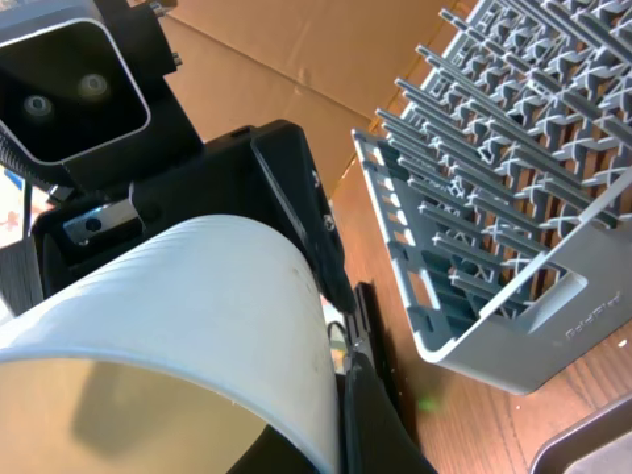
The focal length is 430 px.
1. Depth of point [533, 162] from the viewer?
34.2 centimetres
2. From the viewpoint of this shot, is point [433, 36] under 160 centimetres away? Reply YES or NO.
YES
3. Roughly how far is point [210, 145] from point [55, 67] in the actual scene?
6.1 centimetres
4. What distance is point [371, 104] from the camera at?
84.9 centimetres
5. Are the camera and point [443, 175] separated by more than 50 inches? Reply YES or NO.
NO
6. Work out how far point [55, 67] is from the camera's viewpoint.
13.0 centimetres
